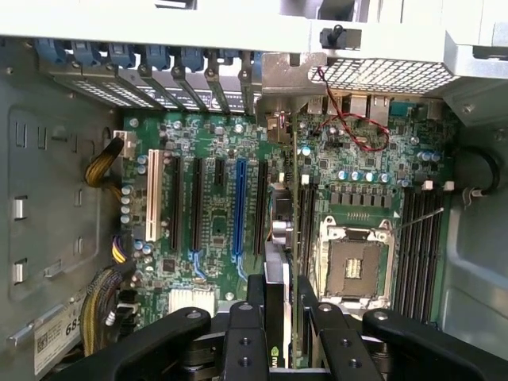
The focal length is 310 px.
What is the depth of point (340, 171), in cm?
29.2
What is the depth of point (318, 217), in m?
0.303
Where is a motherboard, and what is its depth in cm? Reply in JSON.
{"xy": [205, 176], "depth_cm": 30.0}
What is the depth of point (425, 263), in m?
0.304
